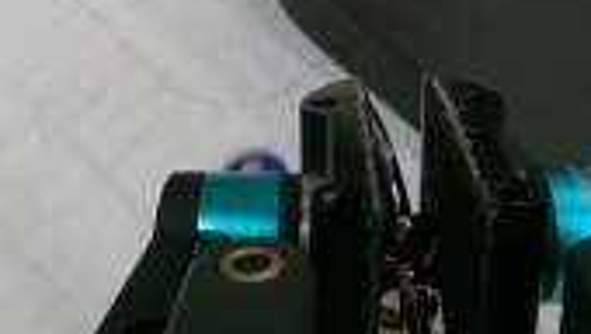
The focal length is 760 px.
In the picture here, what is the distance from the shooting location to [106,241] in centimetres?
22.7

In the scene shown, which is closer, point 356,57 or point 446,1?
point 356,57

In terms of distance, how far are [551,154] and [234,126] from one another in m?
0.104

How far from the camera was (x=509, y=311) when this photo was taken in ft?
0.268

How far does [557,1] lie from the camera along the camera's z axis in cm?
28.0

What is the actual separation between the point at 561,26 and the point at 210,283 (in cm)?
24.1

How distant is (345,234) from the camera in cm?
8.0

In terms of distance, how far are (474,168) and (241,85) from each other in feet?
0.577

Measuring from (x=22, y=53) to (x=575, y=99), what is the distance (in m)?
0.191

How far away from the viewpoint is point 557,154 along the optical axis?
0.812ft

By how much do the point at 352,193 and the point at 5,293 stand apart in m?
0.165

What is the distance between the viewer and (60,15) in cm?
26.6

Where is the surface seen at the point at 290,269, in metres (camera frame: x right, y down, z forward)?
(0.000, 0.009, 0.069)

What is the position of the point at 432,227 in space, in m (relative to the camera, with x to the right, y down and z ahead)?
(0.018, 0.008, 0.099)

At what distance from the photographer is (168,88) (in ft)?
0.830

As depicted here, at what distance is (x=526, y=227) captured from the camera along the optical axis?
0.079 m

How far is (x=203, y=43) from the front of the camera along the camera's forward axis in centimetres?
26.2

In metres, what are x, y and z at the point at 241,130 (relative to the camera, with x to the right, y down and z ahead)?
(-0.017, -0.012, 0.245)

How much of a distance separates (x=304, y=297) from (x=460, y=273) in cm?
2.9
